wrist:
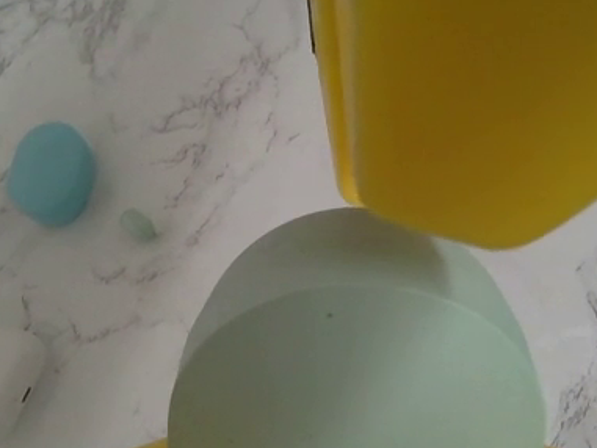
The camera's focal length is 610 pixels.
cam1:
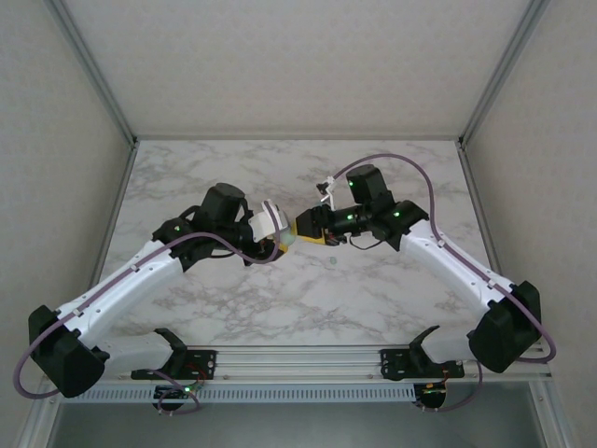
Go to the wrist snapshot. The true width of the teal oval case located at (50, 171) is 5 centimetres.
